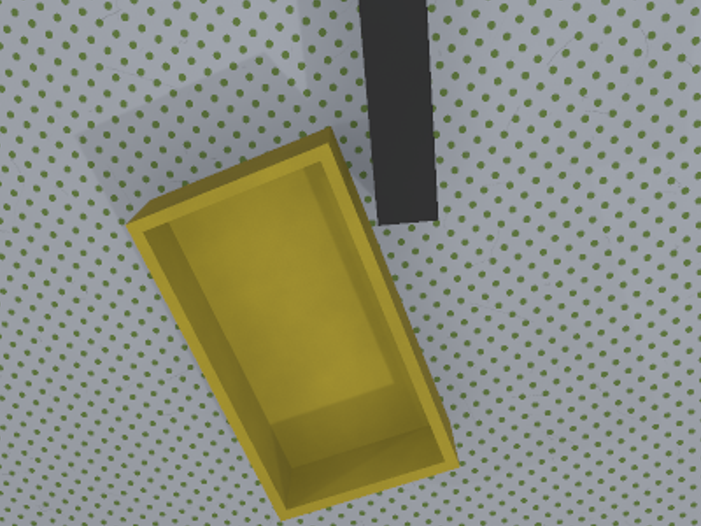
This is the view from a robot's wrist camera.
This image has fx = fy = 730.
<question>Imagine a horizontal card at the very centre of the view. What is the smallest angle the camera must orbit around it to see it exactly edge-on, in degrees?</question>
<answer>70 deg</answer>
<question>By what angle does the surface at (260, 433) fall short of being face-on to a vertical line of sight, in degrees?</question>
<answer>90 deg</answer>
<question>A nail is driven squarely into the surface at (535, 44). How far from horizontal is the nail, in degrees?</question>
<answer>90 deg</answer>
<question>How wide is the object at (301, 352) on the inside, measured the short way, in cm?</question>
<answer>8.6 cm</answer>
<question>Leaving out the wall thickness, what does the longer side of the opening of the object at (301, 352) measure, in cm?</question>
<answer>16.3 cm</answer>
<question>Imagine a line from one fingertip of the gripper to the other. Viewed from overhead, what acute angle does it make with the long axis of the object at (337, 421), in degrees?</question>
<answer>69 deg</answer>
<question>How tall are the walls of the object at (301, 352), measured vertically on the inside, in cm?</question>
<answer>3.5 cm</answer>
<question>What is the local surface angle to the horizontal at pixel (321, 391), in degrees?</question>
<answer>0 deg</answer>
